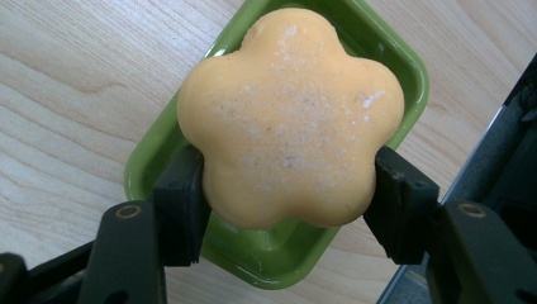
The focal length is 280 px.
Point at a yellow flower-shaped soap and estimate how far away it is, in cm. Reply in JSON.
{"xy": [289, 109], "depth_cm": 6.9}
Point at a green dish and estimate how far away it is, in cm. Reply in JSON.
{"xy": [271, 256], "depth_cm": 13.9}
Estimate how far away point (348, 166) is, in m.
0.073
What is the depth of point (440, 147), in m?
0.178
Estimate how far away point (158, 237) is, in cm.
6.2
